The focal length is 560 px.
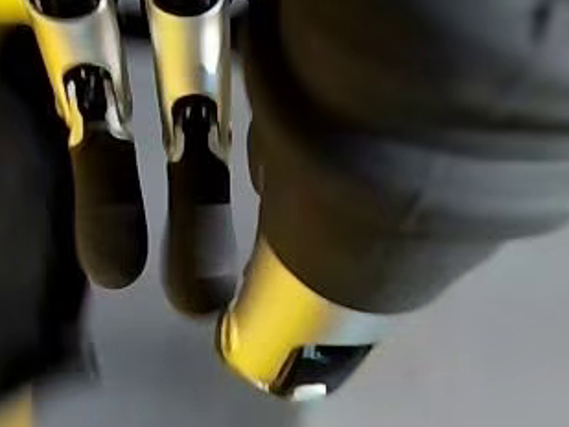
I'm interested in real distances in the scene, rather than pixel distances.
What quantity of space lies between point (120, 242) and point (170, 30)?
2.06 inches

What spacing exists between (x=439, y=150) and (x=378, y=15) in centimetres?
1.7

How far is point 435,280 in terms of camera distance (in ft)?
0.255

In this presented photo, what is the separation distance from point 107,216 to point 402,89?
0.101 m

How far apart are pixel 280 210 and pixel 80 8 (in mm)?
79

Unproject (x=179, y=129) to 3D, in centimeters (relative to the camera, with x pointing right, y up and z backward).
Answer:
(-2.7, 2.1, -14.3)

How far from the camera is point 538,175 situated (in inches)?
2.57

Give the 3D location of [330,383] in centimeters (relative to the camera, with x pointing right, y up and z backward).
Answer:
(0.9, -3.3, -10.4)

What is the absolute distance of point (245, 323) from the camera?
0.099 meters

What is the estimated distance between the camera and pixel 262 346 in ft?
0.323

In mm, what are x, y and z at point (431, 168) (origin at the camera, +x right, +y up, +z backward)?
(16, 5, -63)

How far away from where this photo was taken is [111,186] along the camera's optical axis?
142 mm

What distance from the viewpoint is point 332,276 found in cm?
7.9

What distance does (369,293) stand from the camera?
0.260ft

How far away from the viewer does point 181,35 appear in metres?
0.132

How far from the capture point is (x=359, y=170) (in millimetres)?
64

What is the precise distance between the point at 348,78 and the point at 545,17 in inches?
0.72
